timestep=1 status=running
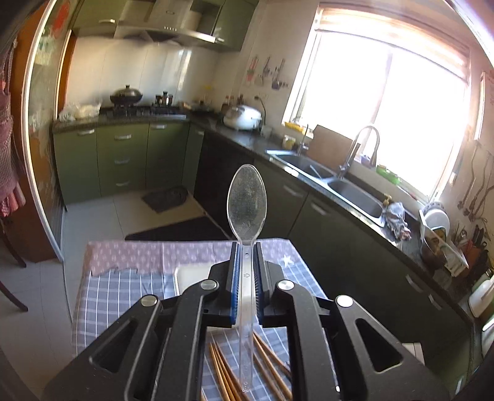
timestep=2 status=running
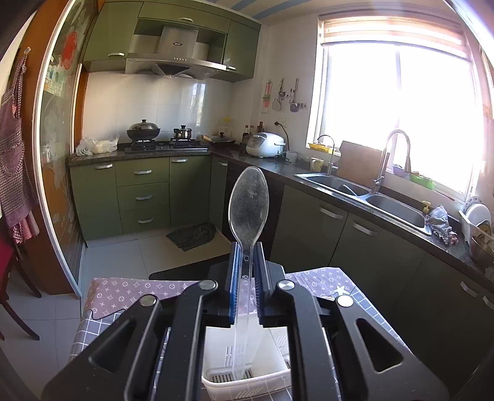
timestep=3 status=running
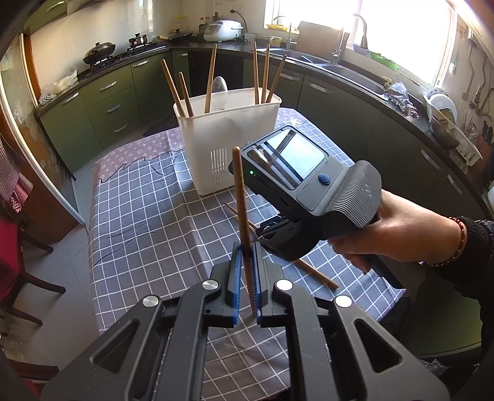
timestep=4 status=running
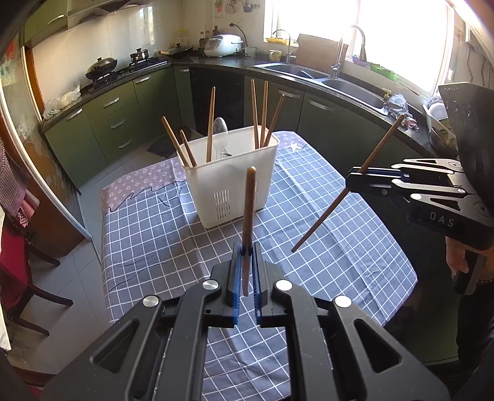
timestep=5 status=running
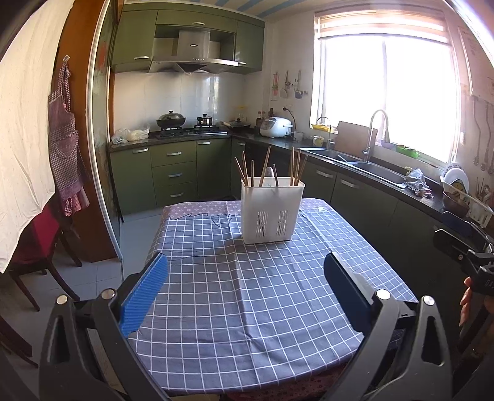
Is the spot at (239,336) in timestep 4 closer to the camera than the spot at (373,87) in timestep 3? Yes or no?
yes
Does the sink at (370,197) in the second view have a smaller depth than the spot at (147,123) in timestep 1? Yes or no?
yes
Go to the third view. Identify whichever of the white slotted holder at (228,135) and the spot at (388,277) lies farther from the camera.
the white slotted holder at (228,135)
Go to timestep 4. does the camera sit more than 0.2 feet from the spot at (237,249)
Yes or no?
yes
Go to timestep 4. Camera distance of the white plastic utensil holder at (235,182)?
about 0.9 feet
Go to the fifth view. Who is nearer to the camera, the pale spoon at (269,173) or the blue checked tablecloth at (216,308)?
the blue checked tablecloth
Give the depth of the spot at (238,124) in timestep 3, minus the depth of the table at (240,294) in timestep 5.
-0.3 feet
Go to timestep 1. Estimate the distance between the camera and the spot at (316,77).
about 4.3 feet
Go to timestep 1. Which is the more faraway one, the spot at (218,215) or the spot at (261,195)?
the spot at (218,215)
